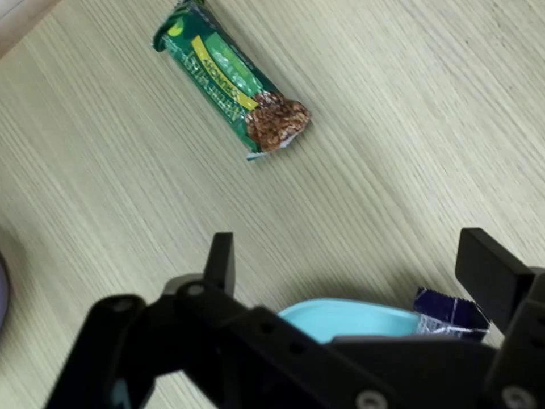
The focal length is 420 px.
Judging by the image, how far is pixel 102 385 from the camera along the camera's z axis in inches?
3.23

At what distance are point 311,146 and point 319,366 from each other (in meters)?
0.24

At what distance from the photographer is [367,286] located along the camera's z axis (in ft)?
1.03

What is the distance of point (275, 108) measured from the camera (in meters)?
0.29

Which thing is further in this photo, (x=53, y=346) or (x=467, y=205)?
(x=53, y=346)

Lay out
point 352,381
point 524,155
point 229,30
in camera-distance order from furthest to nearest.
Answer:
point 229,30 → point 524,155 → point 352,381

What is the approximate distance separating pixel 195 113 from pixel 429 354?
0.27 metres

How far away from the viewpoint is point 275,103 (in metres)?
0.29

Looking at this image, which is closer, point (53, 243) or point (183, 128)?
point (183, 128)

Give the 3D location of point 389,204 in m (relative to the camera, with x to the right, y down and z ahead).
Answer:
(0.085, 0.000, 0.304)

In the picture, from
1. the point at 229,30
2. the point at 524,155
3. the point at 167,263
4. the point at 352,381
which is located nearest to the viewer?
the point at 352,381

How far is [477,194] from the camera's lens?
0.29m

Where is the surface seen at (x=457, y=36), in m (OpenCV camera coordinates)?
(0.126, -0.114, 0.285)

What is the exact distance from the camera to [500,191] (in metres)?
0.29

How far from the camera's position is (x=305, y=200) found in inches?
12.42

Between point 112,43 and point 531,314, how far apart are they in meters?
0.34

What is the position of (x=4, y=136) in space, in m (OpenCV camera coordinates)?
(-0.231, -0.059, 0.357)

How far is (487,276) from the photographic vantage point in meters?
0.14

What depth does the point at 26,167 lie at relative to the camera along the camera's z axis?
1.169 feet

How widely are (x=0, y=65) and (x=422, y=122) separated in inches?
13.60

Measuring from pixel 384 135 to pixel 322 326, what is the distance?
150mm

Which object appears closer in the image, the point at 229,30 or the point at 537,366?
the point at 537,366

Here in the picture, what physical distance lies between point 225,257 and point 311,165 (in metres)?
0.19
